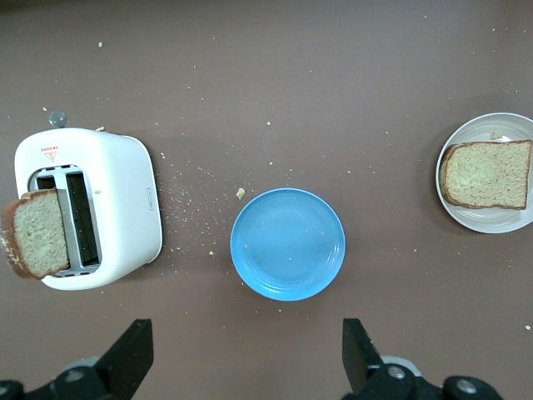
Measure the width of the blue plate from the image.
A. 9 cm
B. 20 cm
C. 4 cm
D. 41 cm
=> B.
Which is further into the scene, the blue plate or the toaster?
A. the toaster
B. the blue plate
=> B.
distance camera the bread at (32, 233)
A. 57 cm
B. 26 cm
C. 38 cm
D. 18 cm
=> C.
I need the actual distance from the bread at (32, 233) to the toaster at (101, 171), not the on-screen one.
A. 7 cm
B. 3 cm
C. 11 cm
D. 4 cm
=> C.
